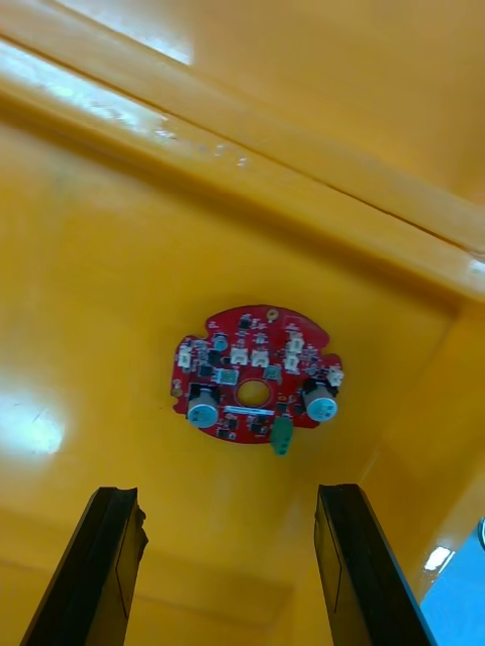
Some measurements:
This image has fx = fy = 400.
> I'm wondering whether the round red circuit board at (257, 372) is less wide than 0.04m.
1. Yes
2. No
2.
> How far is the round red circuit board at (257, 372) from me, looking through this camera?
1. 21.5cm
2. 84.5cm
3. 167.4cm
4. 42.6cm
1.
